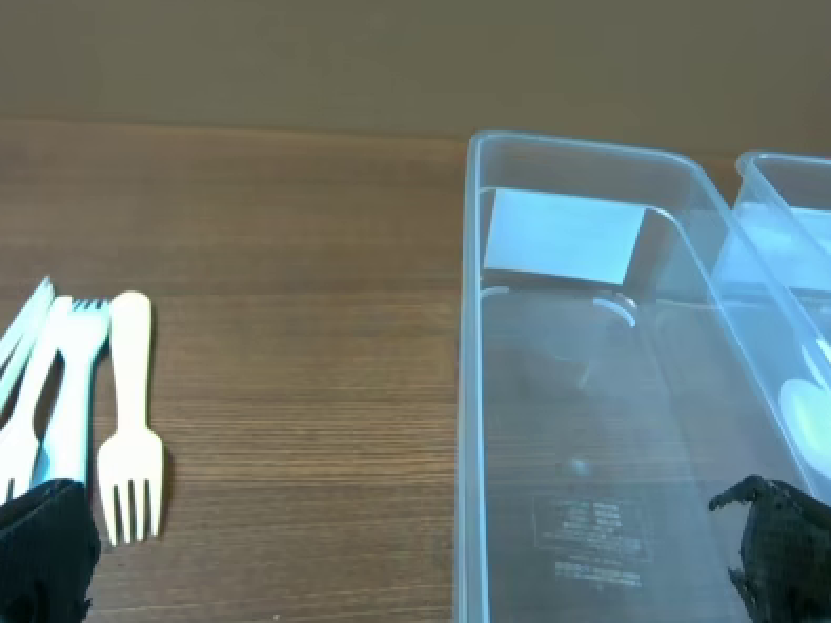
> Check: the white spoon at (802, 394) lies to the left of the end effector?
Nope.
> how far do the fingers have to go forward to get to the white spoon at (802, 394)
18.3cm.
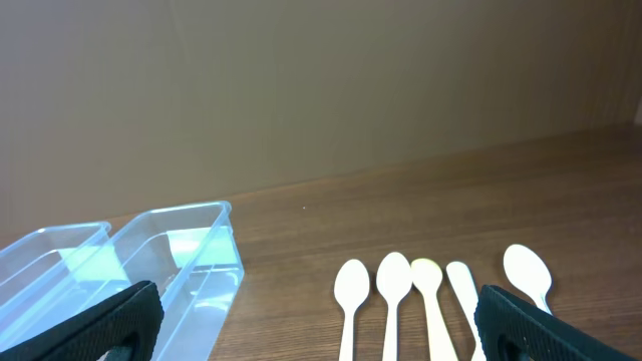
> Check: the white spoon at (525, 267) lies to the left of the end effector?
Nope.
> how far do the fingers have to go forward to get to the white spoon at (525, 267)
18.0cm.
